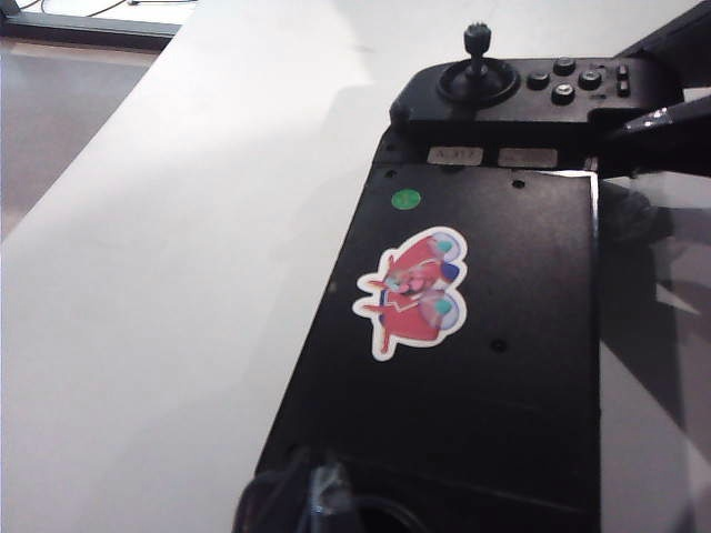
Between the red sticker @ (x=411, y=293) and the point at (x=547, y=69), which is further from where the shot was taken?
the point at (x=547, y=69)
Find the distance between the point at (x=254, y=109) and the camera. In m, please.
approximately 0.259 m
how far away is the point at (x=478, y=195) from the camera in this shot
In m, please.
approximately 0.176 m
